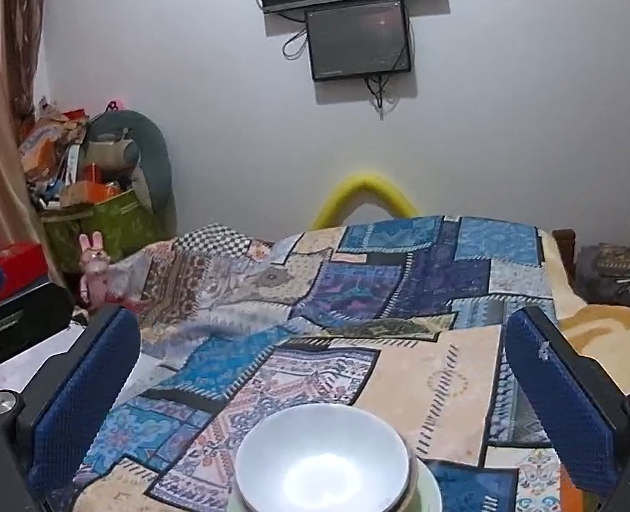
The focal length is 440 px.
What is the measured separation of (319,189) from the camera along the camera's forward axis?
1877 millimetres

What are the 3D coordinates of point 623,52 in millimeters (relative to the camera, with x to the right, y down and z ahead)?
(1282, -785, 1331)

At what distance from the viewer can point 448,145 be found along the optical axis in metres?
1.673

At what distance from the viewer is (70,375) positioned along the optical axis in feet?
0.282

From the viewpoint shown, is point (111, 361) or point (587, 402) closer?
point (587, 402)

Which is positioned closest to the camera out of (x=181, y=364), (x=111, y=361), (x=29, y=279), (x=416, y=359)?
(x=111, y=361)

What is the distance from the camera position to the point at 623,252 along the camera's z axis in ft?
4.642

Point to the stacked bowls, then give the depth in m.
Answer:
(322, 471), 0.384 m

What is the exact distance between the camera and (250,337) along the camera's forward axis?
2.530 feet

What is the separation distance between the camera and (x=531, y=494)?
0.349 meters

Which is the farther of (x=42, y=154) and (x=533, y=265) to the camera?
(x=42, y=154)

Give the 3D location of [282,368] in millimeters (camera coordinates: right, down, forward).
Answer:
(-48, 169, 642)

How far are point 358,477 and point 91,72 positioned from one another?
2.259 meters

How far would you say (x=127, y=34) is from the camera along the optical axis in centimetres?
179.4

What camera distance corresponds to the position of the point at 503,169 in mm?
1659

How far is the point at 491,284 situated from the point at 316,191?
1.194 meters

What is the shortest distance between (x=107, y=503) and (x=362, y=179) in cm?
157.3

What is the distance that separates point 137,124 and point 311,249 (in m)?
1.221
